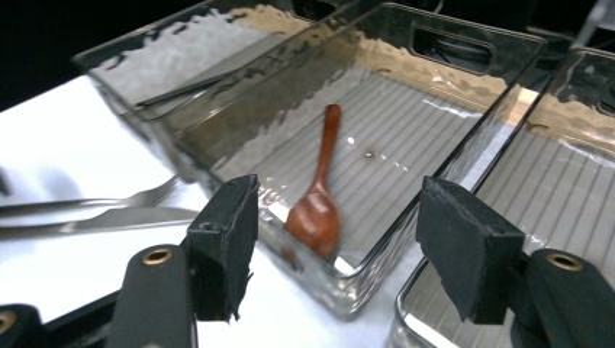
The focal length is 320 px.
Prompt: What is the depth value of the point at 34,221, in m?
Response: 0.277m from the camera.

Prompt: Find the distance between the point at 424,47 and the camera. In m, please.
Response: 0.323m, roughly.

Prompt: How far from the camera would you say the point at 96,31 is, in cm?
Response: I'd estimate 77.1cm.

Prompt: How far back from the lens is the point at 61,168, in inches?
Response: That's 12.6in.

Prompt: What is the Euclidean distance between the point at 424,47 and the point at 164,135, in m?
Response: Estimated: 0.264m.

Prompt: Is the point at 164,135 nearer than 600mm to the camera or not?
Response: Yes

